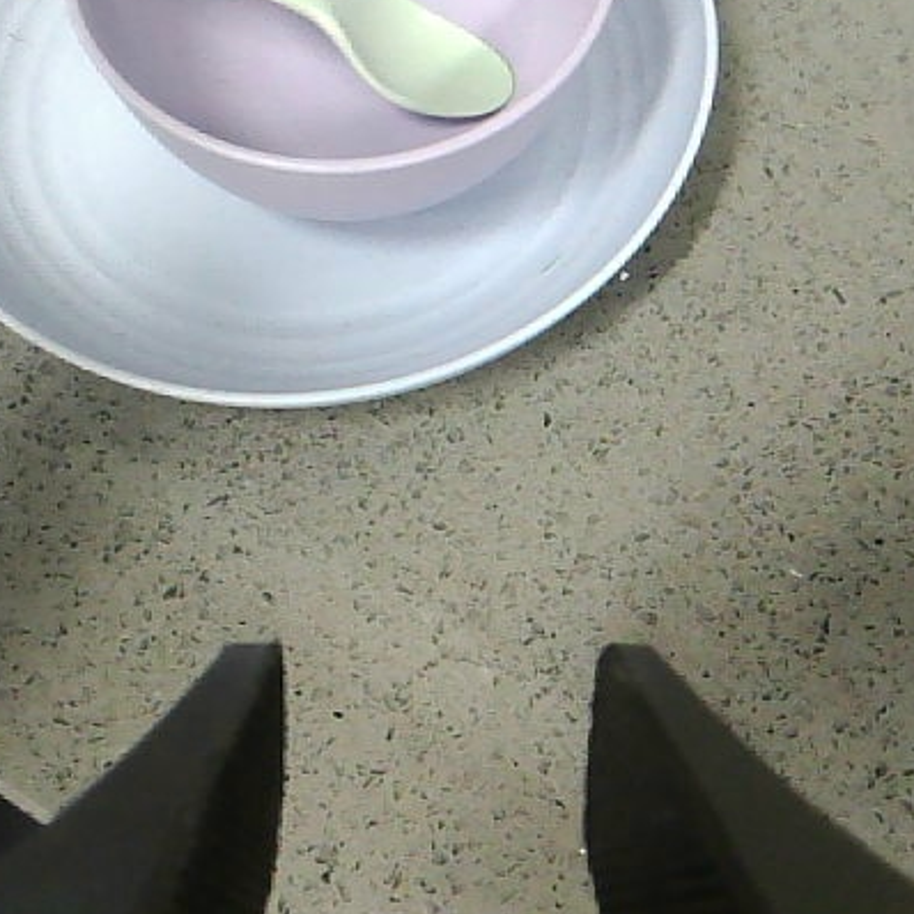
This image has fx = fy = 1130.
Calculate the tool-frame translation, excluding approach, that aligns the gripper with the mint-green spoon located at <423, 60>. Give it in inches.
Go 0.2 in left and 2.3 in up.
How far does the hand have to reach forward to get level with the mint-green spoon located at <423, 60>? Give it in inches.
9.4 in from the fingertips.
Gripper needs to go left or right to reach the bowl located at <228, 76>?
Left!
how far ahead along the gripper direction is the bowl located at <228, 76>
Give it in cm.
That'd be 23.7 cm.
